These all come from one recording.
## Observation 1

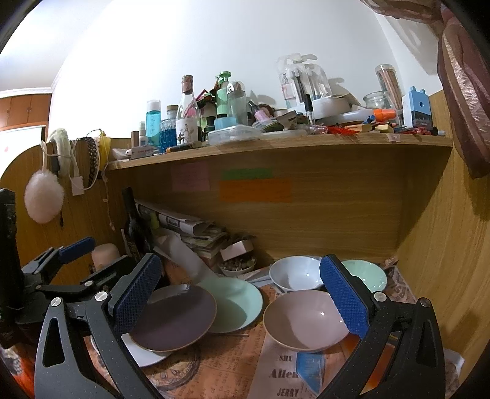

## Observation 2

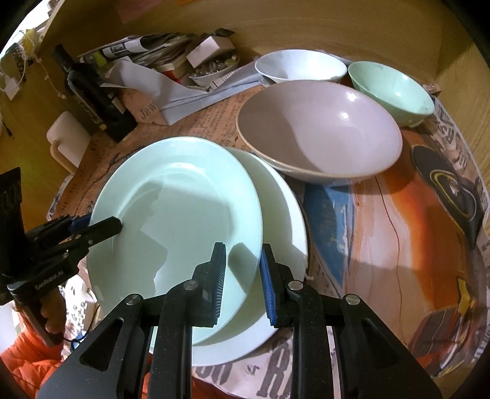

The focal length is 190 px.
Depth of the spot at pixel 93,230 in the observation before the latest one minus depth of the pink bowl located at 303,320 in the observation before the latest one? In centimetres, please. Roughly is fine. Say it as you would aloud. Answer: nine centimetres
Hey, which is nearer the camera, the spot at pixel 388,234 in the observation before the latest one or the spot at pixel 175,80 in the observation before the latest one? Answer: the spot at pixel 388,234 in the observation before the latest one
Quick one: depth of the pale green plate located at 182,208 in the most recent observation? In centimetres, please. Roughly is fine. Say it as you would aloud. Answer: sixteen centimetres
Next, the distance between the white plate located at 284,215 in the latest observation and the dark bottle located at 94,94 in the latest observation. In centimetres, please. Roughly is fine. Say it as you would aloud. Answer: thirty-nine centimetres
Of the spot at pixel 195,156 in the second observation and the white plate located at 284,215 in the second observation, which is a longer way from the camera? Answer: the spot at pixel 195,156 in the second observation
